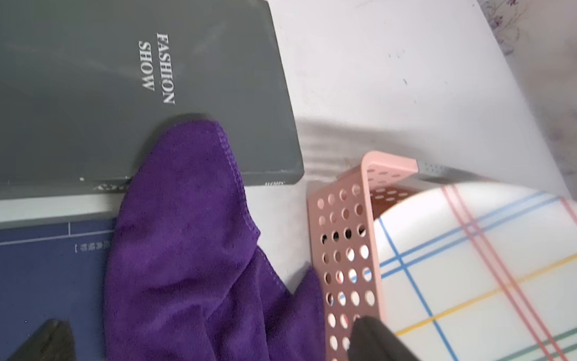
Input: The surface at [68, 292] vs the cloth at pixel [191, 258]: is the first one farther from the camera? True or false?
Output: false
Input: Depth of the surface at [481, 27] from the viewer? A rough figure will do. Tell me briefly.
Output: Approximately 711 mm.
